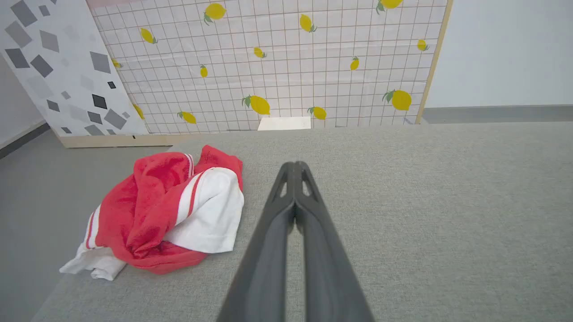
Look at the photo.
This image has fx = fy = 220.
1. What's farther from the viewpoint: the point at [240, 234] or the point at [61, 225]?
The point at [61, 225]
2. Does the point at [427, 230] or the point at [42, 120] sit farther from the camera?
The point at [42, 120]
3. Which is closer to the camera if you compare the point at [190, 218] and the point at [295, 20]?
The point at [190, 218]
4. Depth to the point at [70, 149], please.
About 110.6 centimetres
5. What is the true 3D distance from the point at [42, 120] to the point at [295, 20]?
About 163.0 centimetres
